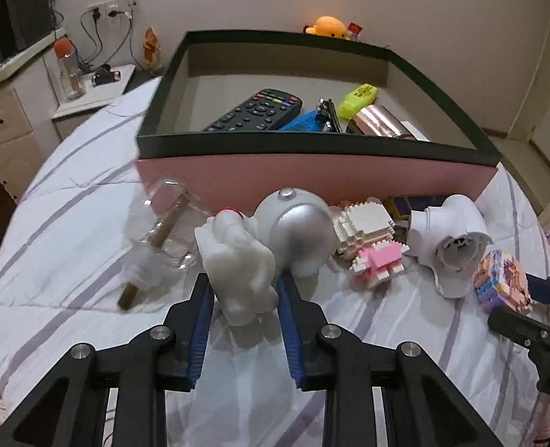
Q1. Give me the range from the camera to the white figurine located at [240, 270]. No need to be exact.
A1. I'd estimate 4in.

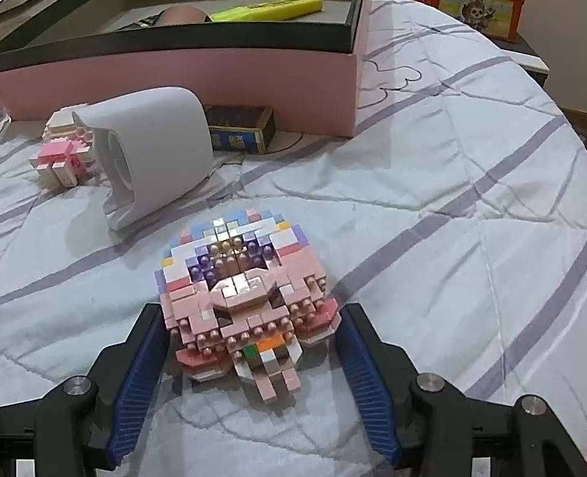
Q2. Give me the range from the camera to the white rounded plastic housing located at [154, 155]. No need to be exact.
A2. I'd estimate 5in.

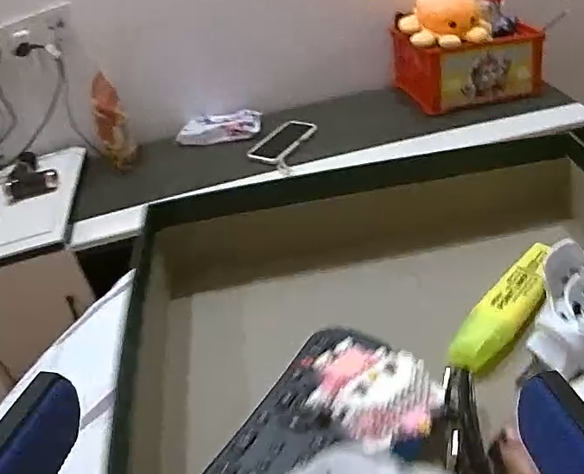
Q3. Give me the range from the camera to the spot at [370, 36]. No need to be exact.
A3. I'd estimate 48in.

